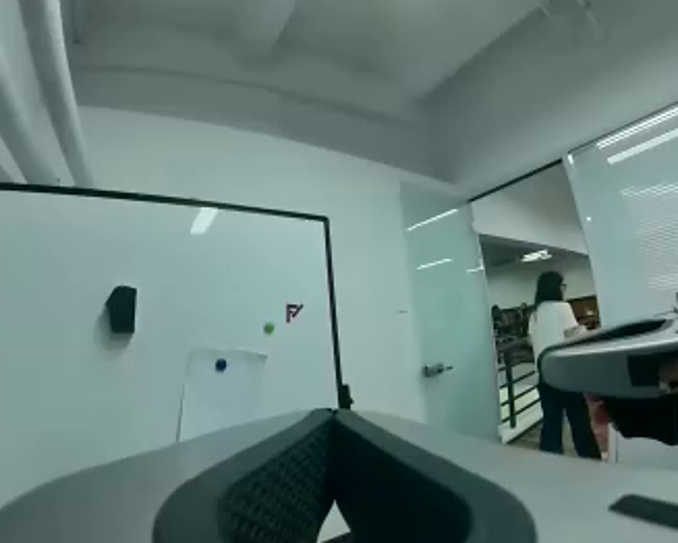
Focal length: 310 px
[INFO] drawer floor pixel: No drawer floor in this image.
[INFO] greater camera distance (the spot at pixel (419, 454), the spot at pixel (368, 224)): The spot at pixel (368, 224).
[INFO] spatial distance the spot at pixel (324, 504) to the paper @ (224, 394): 0.81 meters.
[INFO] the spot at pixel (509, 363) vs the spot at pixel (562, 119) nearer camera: The spot at pixel (562, 119).
